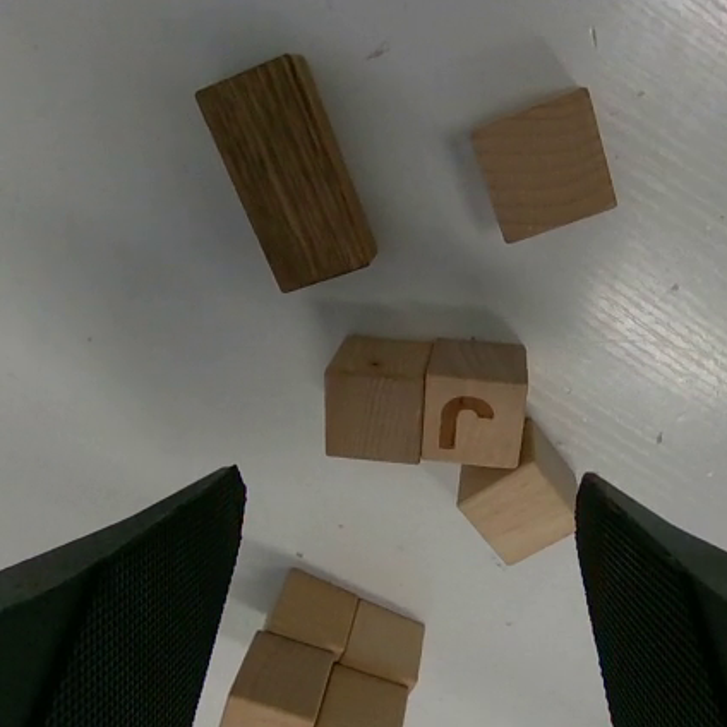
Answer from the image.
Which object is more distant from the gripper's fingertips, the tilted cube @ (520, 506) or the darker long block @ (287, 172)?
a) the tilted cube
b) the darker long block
b) the darker long block
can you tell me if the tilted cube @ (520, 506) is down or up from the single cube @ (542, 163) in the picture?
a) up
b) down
b) down
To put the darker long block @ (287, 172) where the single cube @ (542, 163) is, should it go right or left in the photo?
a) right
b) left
a) right
